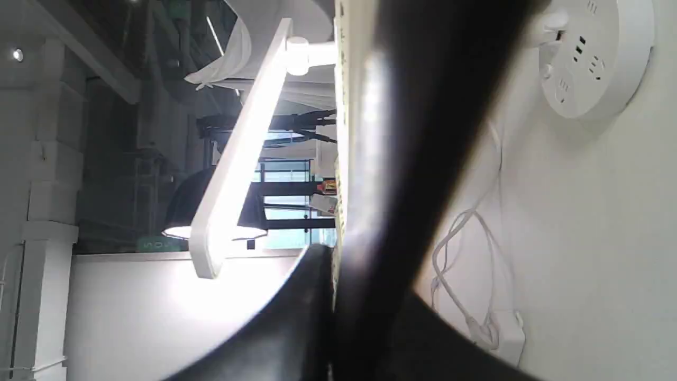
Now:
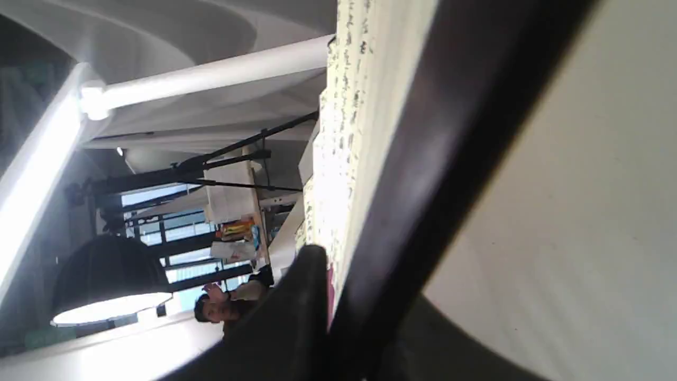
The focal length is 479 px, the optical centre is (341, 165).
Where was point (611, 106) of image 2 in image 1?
out of view
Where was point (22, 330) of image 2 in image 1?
[134, 233]
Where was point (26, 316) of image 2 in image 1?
[140, 221]
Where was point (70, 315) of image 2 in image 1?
[178, 230]
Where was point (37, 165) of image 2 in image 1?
[256, 112]
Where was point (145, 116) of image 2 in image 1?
hidden
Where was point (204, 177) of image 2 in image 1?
[316, 131]
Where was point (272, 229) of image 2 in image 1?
hidden
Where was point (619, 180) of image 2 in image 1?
out of view
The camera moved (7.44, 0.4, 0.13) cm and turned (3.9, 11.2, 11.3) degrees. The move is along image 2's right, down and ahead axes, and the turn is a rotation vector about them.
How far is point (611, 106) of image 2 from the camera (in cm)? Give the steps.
In image 1: out of view, so can't triangulate
Depth by eye ≈ 27.3 cm
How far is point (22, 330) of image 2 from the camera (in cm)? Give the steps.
In image 1: (134, 233)
Lens distortion: small
Corrected for the turn = (134, 233) rotated by (-3.9, -11.2, -11.3) degrees = (31, 331)
Shift in x = 31 - 22 = 9 px, too small to triangulate
Depth by eye ≈ 379.1 cm
